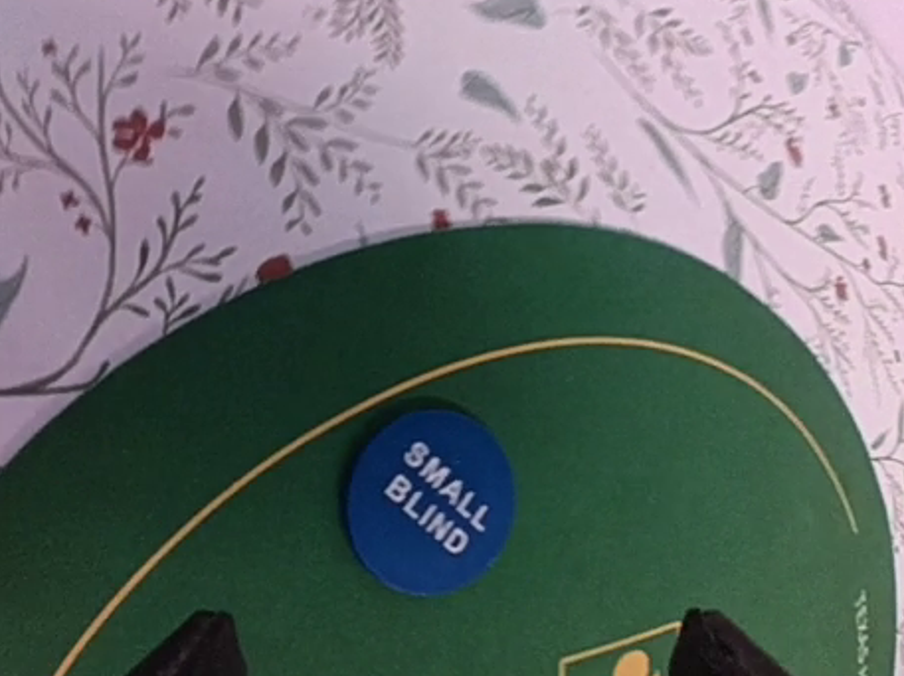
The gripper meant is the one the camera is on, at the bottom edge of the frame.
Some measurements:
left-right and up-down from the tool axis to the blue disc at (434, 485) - 0.6 cm left, 2.5 cm down
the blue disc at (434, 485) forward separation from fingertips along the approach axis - 6.9 cm
